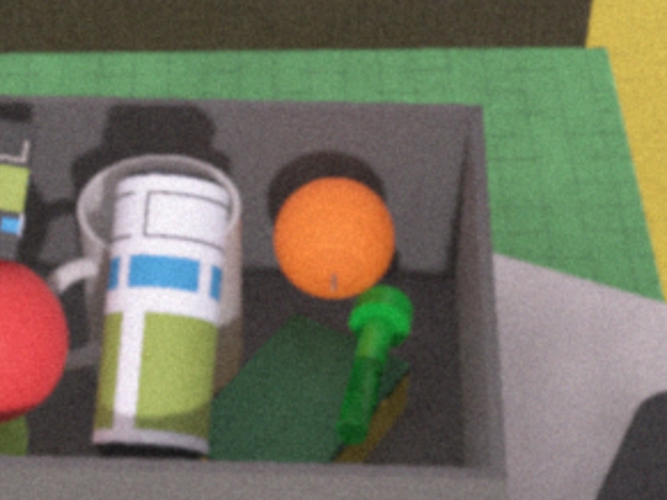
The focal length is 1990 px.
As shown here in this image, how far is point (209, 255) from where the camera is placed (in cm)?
92.5

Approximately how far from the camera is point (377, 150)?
3.456ft

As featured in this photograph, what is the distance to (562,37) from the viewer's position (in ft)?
4.648

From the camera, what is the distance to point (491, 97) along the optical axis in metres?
1.244

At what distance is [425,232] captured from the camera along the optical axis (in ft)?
3.581

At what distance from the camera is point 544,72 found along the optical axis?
4.148ft

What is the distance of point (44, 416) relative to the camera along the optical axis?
1028 millimetres
